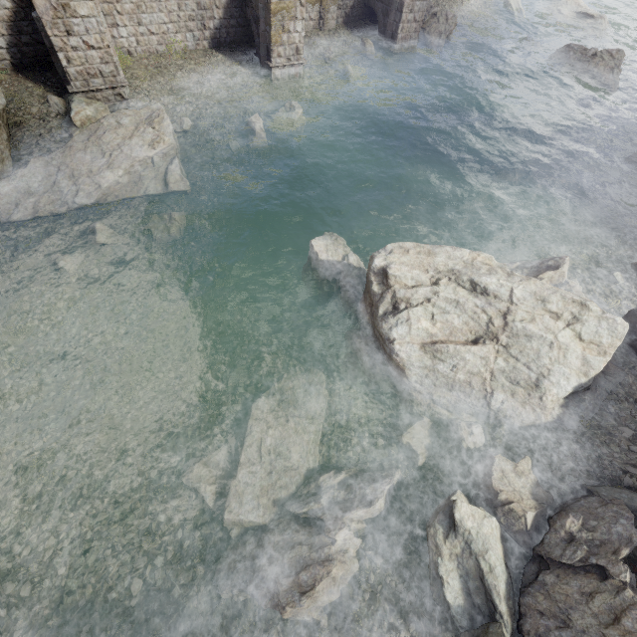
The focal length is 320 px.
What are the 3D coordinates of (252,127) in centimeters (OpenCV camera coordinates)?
(-326, -939, 1570)

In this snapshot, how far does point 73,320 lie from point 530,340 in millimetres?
13885

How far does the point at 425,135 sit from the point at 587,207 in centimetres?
904

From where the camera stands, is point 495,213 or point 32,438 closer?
point 32,438

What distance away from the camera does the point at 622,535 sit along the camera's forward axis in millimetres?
6312

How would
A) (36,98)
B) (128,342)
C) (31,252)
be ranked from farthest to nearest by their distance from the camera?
(36,98) → (31,252) → (128,342)

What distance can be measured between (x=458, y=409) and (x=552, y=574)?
12.5 ft

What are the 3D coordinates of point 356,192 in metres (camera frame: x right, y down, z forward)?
(1.85, -6.08, 15.38)

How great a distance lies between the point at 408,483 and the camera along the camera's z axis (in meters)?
8.27

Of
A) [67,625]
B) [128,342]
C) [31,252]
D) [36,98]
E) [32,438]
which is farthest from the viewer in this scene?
[36,98]

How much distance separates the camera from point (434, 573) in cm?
666

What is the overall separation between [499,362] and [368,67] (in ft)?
69.7

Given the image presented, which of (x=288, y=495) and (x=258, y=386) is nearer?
(x=288, y=495)

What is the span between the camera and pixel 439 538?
681 cm

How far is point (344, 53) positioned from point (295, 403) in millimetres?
22804

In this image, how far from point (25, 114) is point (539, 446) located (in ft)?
74.4

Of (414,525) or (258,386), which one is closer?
(414,525)

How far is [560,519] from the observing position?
6.83 m

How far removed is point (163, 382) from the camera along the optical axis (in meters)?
9.88

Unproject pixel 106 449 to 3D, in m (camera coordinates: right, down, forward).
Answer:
(-5.85, 3.61, 8.77)

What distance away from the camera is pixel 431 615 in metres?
6.48

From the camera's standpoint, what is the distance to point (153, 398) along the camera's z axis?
9.60 metres

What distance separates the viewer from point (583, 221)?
14.1 m
